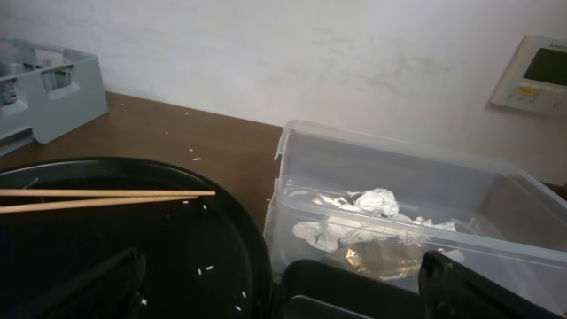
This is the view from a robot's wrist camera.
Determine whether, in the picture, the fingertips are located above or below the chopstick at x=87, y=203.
Below.

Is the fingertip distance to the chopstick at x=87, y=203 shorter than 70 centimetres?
Yes.

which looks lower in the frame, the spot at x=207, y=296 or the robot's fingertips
The spot at x=207, y=296.

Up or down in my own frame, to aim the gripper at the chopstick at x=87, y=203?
Down.

